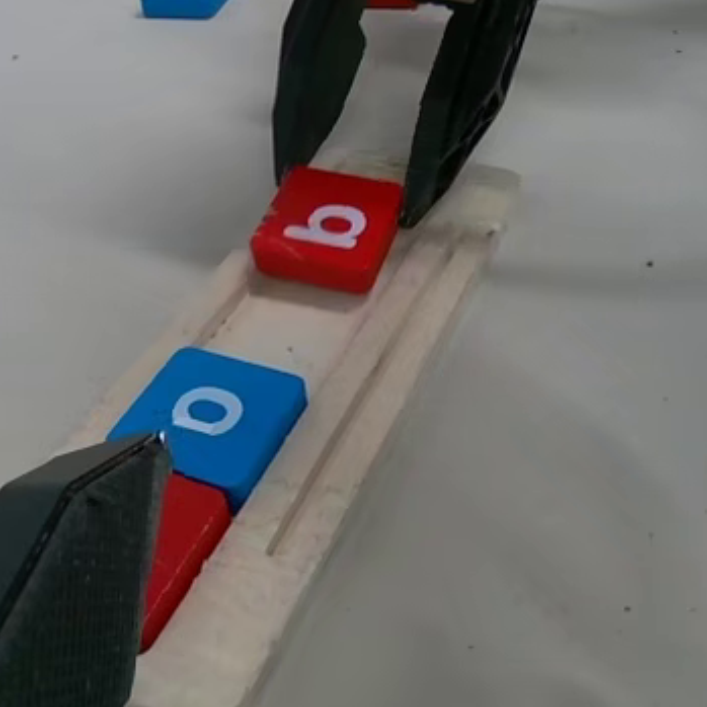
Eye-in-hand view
grip width for the red block at (327,231) (mm): 33
camera-to-red block at (327,231) distance (mm): 199
